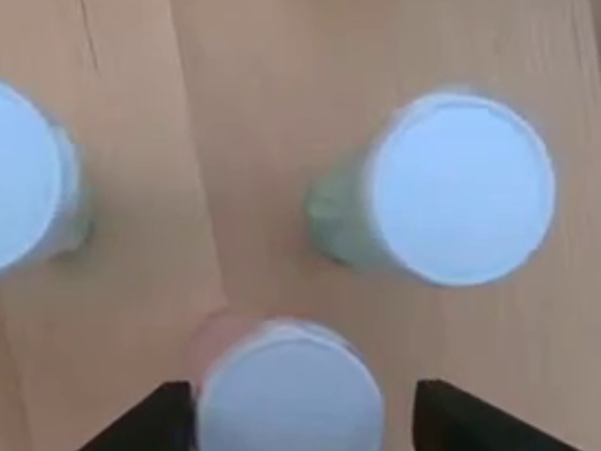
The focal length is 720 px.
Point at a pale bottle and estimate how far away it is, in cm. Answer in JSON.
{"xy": [290, 418], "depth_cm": 9.5}
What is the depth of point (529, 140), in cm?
9.8
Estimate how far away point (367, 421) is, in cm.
9.5
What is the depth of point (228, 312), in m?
0.15
